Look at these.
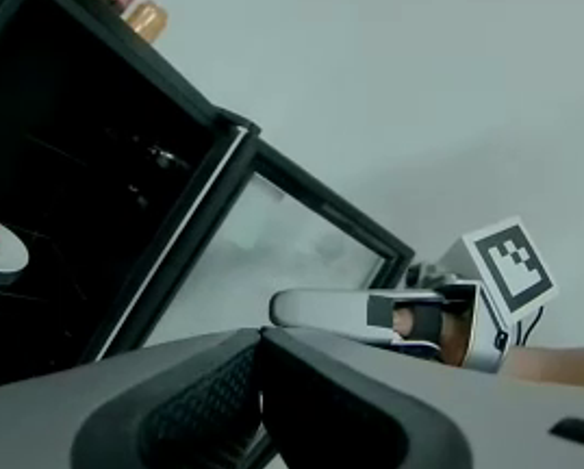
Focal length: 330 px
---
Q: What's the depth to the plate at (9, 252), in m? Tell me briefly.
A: Depth: 0.435 meters.
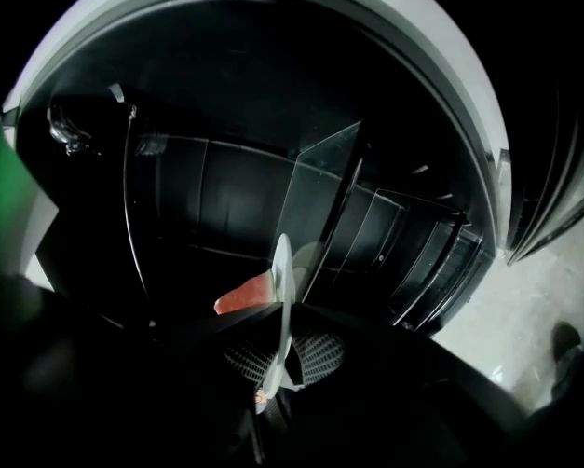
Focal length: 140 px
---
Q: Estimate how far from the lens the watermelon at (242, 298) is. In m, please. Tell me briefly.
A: Estimated at 0.138 meters.
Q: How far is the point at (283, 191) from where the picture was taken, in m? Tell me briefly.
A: Maybe 0.331 meters.
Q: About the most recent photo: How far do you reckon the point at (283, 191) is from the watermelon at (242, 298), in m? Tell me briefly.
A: ~0.261 meters
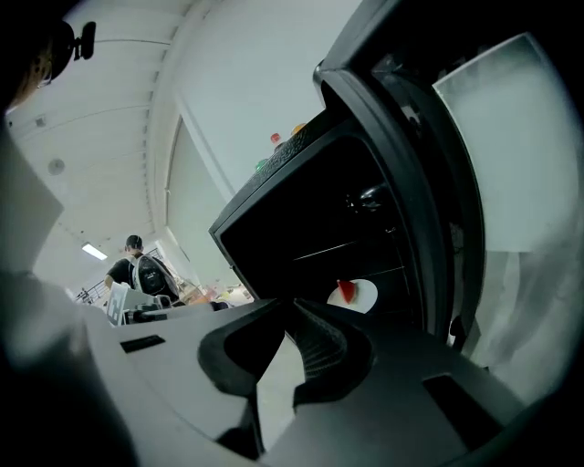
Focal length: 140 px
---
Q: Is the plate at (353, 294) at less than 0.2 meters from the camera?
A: No
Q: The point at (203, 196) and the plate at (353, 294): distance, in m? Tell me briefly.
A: About 1.354 meters, straight-line.
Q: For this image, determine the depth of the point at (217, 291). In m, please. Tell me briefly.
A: It's 2.206 meters away.
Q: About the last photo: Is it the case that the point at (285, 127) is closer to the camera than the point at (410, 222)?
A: No
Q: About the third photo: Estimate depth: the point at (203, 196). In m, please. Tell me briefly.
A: 1.118 meters, roughly.
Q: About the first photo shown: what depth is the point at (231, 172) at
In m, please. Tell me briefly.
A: About 0.459 meters from the camera.
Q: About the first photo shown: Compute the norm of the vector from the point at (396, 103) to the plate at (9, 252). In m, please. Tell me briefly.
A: Approximately 0.853 meters.
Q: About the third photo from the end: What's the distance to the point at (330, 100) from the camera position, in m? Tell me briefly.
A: It's 0.793 meters away.
